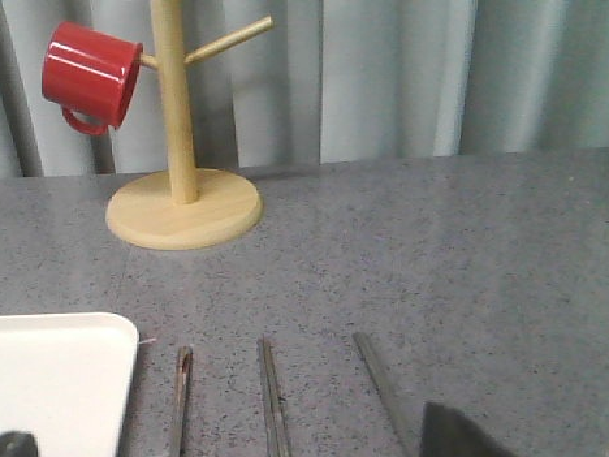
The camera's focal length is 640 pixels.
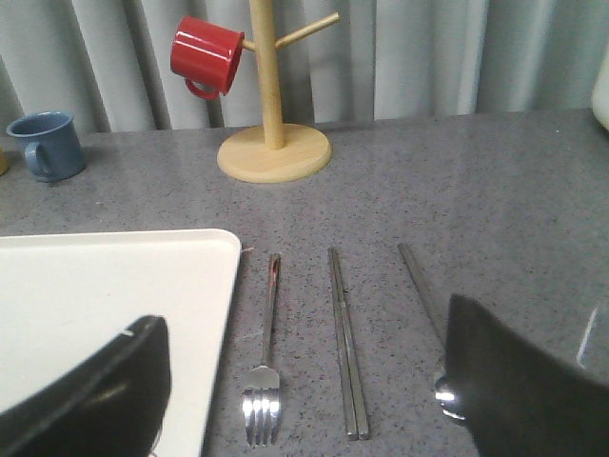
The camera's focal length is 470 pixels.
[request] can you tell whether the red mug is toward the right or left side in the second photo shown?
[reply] Left.
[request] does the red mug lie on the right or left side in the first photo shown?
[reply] Left.
